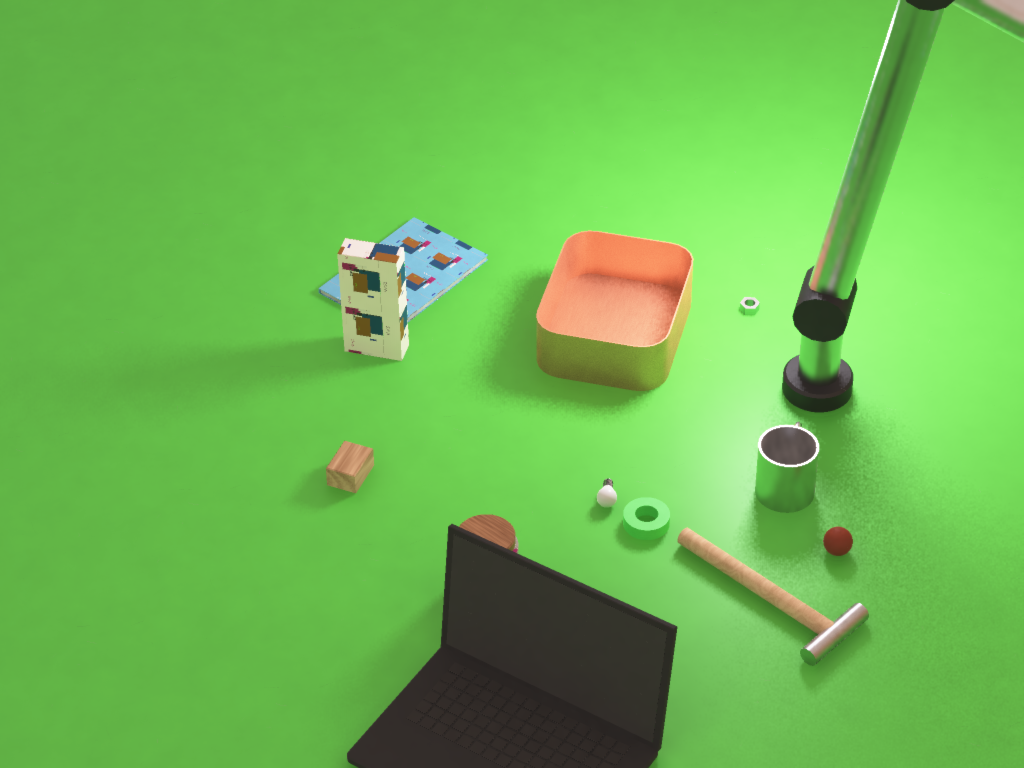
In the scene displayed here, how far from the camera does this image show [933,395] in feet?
11.987

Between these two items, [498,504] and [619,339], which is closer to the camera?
[498,504]

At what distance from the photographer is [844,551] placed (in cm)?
339.8

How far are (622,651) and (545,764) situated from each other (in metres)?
0.175

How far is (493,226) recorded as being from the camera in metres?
3.955

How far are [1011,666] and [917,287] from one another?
0.762 meters

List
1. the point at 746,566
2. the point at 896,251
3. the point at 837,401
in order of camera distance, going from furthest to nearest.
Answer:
the point at 896,251, the point at 837,401, the point at 746,566

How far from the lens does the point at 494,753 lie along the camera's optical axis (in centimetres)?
315.5

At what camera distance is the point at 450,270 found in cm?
386.0

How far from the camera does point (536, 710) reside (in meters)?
3.207

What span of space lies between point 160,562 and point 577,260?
828 millimetres

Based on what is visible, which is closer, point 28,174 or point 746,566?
point 746,566

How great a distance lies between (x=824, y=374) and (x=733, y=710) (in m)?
0.599

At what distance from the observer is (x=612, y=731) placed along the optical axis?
3180mm

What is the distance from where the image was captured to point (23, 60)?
430.4 centimetres

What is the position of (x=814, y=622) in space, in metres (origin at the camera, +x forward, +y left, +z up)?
(3.300, -0.394, -0.311)

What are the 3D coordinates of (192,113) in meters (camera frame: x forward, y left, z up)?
(4.186, 0.528, 0.447)
